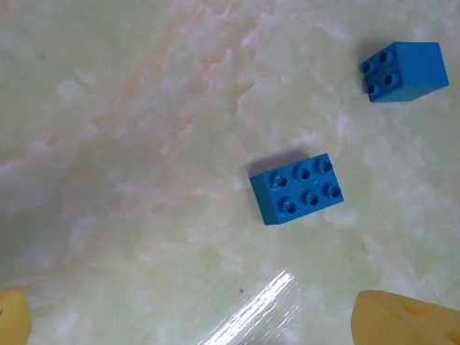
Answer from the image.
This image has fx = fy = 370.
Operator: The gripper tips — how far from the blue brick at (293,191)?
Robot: Approx. 141 millimetres
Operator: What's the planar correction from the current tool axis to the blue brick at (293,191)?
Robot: Right by 61 millimetres, down by 46 millimetres
